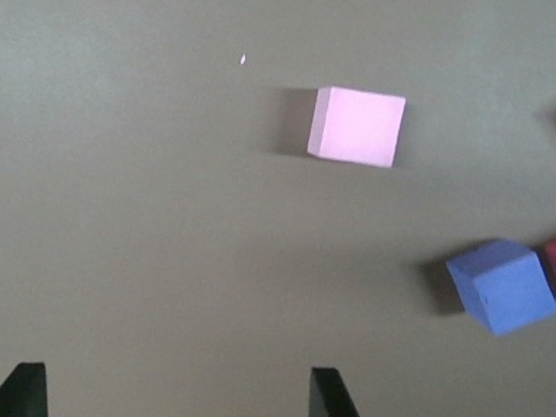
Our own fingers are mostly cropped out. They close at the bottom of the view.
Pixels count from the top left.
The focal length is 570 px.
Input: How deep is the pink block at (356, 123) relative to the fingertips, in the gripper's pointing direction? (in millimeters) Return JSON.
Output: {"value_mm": 315}
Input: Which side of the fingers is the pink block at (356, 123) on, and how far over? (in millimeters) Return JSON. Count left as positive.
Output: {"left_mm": -129}
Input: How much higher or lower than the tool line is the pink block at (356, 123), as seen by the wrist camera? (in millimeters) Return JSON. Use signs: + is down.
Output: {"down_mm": -92}
